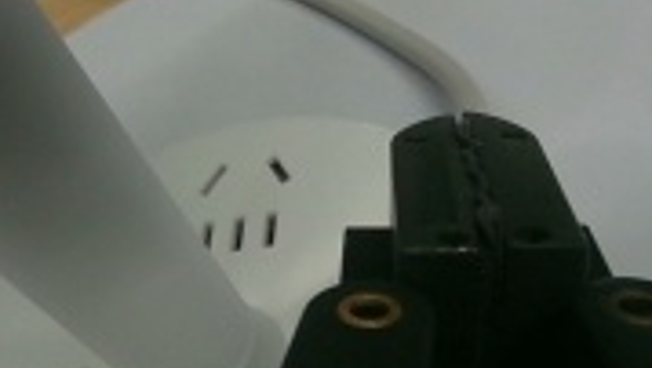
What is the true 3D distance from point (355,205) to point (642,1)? 10.6 cm
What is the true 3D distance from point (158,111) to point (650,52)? 13.3 cm
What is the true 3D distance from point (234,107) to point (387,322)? 15.5 cm
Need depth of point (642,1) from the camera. 19.9 cm
